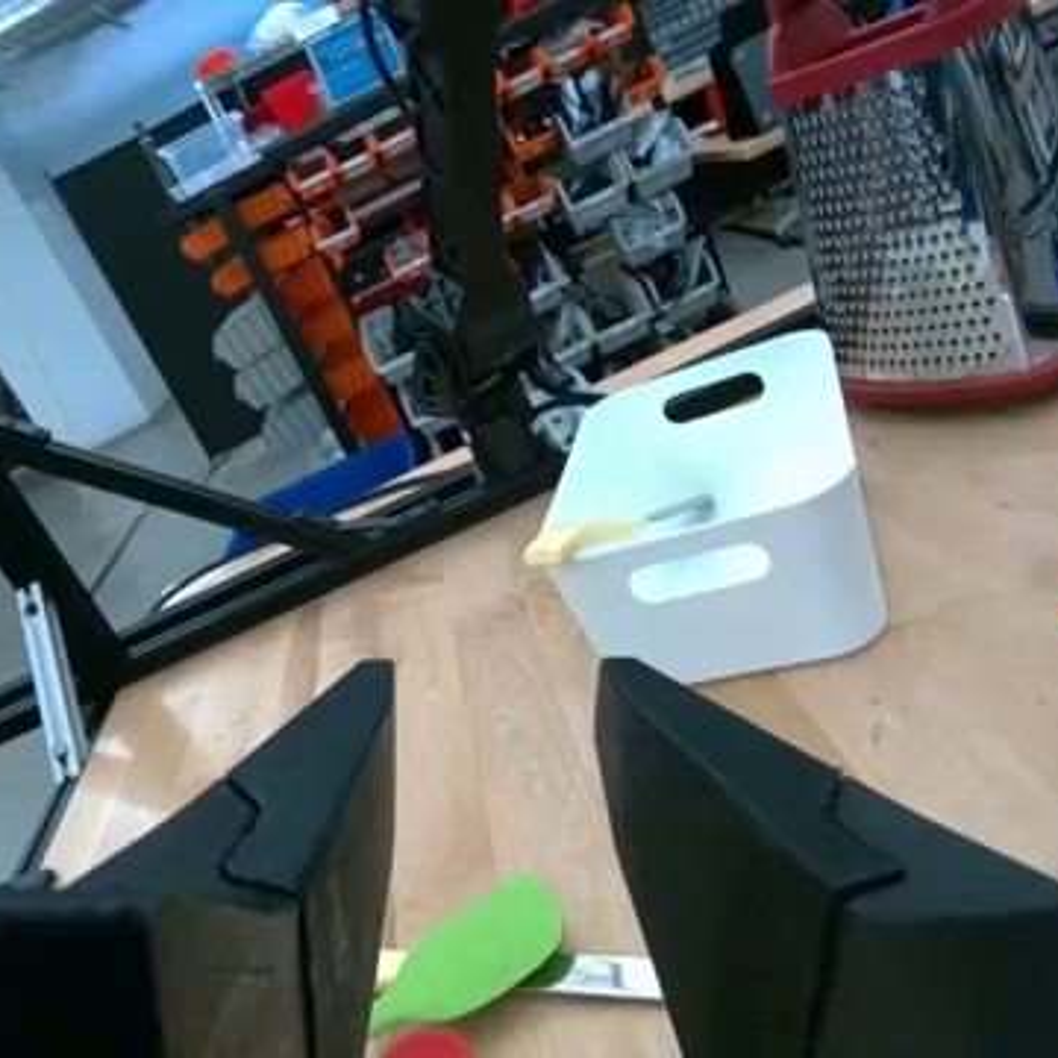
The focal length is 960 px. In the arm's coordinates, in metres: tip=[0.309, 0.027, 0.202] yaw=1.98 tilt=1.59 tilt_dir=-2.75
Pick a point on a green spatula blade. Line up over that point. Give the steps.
Green spatula blade: pixel (468, 947)
Where the gripper would land: below the picture
Gap right in the picture: about -0.084 m
Gap up in the picture: about 0.187 m
Picture right, in the arm's axes = (cos(yaw), sin(yaw)) = (cos(1.98), sin(1.98)) = (-0.398, 0.917)
Picture up, in the arm's axes = (-sin(yaw), cos(yaw)) = (-0.917, -0.398)
Move = gap right * picture right + gap up * picture up = -0.084 * (-0.398, 0.917) + 0.187 * (-0.917, -0.398) = (-0.138, -0.151) m
New position = tip + move = (0.309, 0.027) + (-0.138, -0.151) = (0.171, -0.124) m
Distance to move = sqrt((-0.138)^2 + (-0.151)^2) = 0.205 m
Lined up before the move (within 0.02 m)? 0.205 >= 0.02, so no
